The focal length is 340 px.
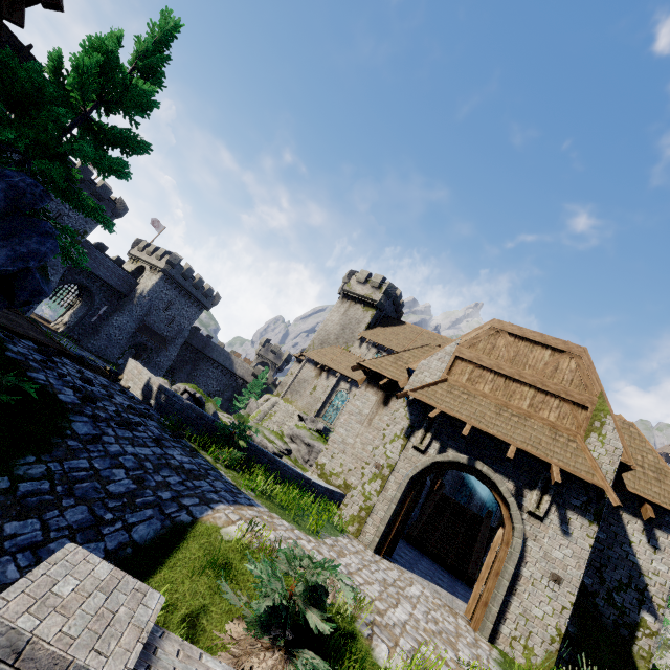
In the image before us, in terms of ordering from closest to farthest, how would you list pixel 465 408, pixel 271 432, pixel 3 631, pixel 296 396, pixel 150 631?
pixel 3 631 → pixel 150 631 → pixel 465 408 → pixel 271 432 → pixel 296 396

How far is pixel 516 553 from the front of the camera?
909cm

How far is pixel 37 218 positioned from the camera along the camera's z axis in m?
7.20

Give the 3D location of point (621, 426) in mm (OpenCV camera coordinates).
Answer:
(11512, 3683, 13469)

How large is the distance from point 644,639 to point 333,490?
1010 cm

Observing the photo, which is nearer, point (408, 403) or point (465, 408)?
point (465, 408)

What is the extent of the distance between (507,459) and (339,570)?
5688mm

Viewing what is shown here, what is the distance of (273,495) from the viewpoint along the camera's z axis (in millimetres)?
9344

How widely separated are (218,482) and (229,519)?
1.70 meters

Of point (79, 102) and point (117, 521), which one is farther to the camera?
point (79, 102)

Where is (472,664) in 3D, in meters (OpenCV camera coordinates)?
(2.42, 5.79, 5.89)

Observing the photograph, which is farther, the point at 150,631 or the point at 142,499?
the point at 142,499

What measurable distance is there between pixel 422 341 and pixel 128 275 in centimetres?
4155

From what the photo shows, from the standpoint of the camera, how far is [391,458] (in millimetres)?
11406

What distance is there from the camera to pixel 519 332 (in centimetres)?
1214

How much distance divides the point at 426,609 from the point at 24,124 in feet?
47.4

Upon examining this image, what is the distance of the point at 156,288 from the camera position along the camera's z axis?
4856 centimetres

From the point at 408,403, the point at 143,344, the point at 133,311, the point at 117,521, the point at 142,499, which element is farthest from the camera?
the point at 143,344

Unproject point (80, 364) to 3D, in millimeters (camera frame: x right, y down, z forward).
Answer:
(-7580, 887, 9961)

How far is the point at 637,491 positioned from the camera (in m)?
11.1

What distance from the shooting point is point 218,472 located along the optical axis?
8.19m

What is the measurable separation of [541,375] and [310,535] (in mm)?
8939

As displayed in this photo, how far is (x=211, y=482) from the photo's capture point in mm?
7266
